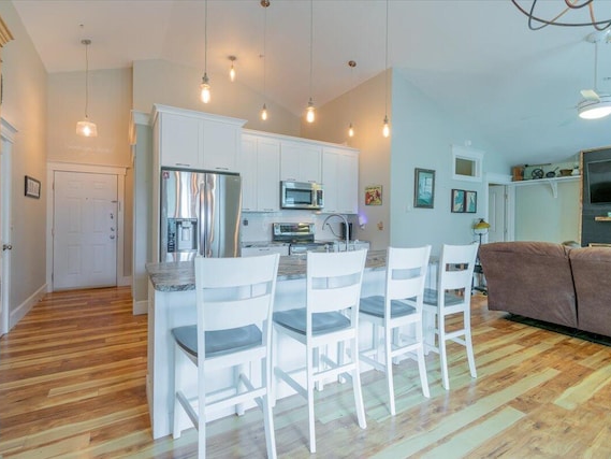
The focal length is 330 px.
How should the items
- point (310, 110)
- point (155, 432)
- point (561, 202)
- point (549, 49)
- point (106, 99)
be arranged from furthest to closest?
point (561, 202)
point (106, 99)
point (549, 49)
point (310, 110)
point (155, 432)

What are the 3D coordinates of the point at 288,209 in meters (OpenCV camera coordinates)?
(-0.26, -0.31, 4.90)

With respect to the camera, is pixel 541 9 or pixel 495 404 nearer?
pixel 495 404

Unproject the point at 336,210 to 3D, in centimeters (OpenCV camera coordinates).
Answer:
(50, -31, 526)

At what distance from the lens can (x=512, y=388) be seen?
7.79 feet

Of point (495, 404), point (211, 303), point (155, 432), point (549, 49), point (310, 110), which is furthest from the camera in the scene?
point (549, 49)

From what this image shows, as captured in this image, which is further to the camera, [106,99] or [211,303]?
[106,99]

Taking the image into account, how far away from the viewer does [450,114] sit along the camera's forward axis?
552 centimetres

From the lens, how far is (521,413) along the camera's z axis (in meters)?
2.07

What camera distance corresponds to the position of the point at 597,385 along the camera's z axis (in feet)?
7.98

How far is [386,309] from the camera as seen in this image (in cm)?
207

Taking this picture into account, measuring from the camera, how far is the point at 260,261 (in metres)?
1.54

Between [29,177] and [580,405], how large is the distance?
592 centimetres

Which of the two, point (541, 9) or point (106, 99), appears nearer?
point (541, 9)

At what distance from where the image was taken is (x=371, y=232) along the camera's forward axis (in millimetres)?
5106

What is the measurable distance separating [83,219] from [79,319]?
7.56 ft

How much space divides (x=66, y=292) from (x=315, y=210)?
4.17 m

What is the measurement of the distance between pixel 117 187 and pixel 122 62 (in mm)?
2000

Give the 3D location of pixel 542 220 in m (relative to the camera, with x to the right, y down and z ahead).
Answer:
(5.20, -0.19, 7.28)

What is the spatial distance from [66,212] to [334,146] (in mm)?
4501

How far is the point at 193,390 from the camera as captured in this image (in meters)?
1.91

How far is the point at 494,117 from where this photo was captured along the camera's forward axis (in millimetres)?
5528

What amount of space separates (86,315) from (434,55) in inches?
217
